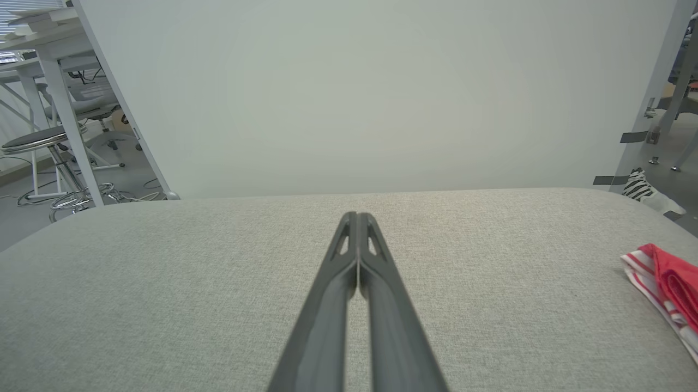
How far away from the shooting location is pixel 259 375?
20.4 centimetres

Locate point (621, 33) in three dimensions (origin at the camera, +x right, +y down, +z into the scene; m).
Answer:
(0.455, -0.270, 0.415)

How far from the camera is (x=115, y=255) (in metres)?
0.366

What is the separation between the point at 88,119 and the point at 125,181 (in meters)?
1.156

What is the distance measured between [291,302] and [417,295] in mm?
121

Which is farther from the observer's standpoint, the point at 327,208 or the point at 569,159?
the point at 569,159

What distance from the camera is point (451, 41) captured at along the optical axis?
18.90 inches

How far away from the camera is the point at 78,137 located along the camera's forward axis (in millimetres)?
1013

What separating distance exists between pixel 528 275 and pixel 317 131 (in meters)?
0.508

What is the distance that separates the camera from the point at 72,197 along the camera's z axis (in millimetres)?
1365

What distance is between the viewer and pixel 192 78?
63.5cm

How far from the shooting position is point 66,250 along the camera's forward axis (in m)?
0.399

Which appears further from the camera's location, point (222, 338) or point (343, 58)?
point (343, 58)

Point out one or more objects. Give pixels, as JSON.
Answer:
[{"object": "garment", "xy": [667, 285]}]

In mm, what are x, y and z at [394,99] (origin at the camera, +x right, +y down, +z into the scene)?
(97, -200, 557)

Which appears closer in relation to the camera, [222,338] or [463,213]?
[222,338]

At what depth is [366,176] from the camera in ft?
2.199

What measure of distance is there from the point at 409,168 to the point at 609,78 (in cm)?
39.5
